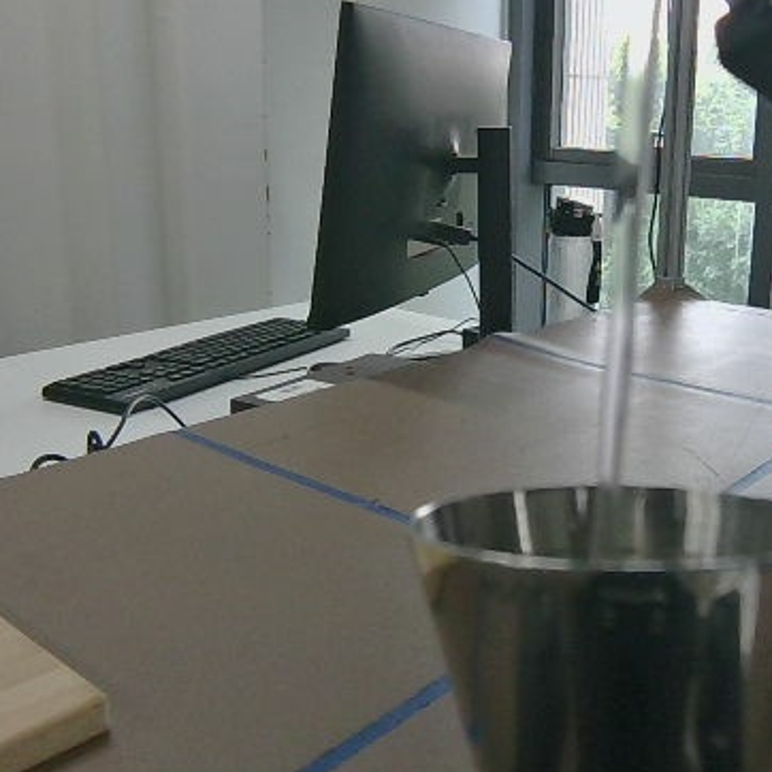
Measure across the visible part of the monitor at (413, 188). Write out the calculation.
True size ≈ 31.2 cm
Edge pixels: (410, 296), (420, 19)
Size in pixels = √((420 − 410)² + (296 − 19)²) = 277 px
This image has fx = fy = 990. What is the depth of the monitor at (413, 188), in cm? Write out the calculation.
Distance from the camera = focal length × true size ÷ size in pixels = 990 × 31.2 ÷ 277 = 111.5 cm
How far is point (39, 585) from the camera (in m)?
0.54
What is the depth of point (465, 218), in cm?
128.9
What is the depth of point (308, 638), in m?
0.50
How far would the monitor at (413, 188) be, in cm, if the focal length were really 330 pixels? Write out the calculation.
Distance from the camera = focal length × true size ÷ size in pixels = 330 × 31.2 ÷ 277 = 37.2 cm
